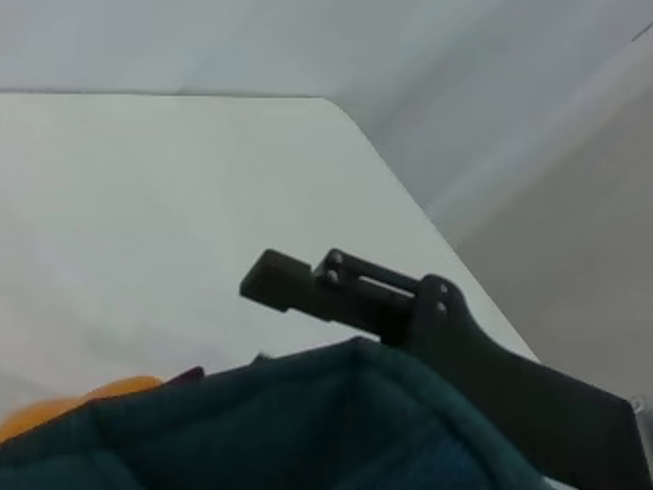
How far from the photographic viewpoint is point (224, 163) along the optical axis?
0.702m

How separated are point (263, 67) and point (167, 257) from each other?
0.665 ft

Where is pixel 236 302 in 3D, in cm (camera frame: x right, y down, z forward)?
(-4.6, 3.0, 61.4)

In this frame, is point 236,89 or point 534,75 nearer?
point 236,89

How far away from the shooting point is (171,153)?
2.172ft

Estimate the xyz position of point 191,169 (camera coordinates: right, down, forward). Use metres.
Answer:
(-0.076, -0.043, 0.668)

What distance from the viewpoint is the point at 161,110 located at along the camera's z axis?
68.6cm

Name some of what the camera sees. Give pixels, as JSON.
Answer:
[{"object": "pear", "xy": [38, 416]}]

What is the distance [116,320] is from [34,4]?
5.77 inches

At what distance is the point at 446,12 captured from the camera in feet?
2.867

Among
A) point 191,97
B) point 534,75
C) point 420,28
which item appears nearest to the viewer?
point 191,97

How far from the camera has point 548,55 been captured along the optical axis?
1155mm

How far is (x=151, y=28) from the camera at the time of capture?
616 millimetres

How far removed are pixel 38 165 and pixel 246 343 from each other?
0.135 m

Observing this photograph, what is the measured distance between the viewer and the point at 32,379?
46.8 cm

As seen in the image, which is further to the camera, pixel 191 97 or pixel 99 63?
pixel 191 97

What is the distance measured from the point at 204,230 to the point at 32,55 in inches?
5.26

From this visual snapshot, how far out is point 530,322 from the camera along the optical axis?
65.53 inches
